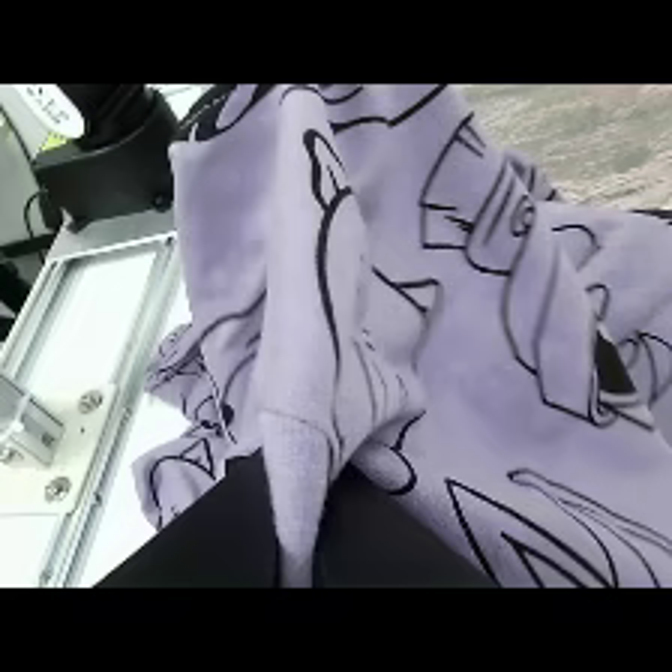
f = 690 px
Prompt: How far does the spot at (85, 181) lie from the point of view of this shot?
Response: approximately 67.7 centimeters

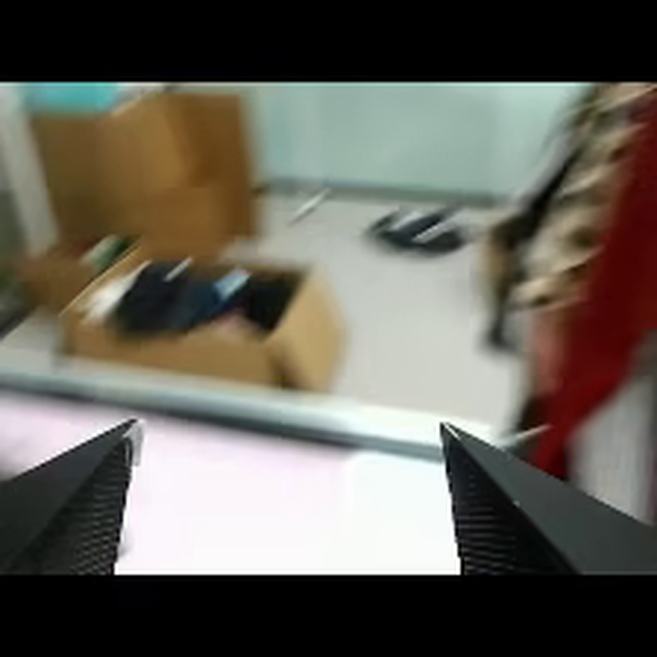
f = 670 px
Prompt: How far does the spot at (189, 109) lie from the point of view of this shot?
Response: approximately 196.7 centimeters

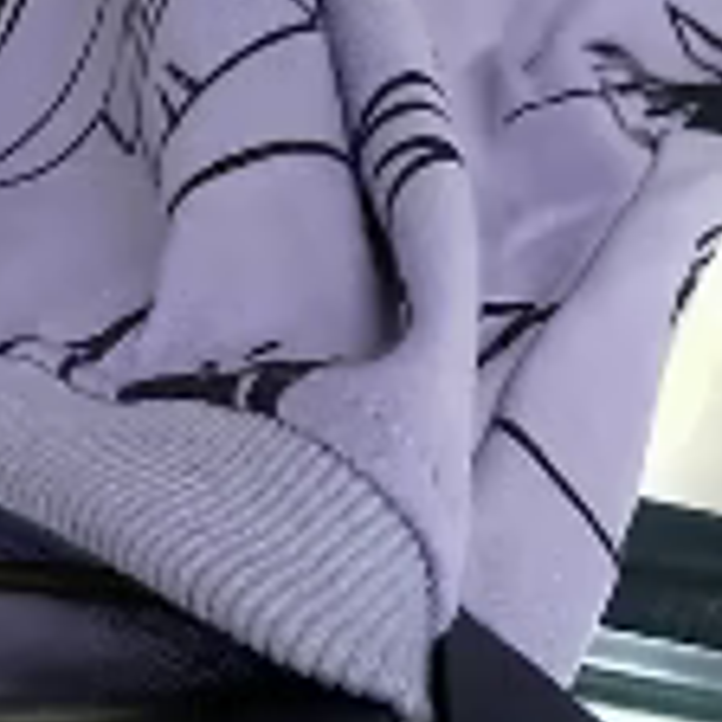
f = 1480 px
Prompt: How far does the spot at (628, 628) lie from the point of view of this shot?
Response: approximately 39.6 centimeters

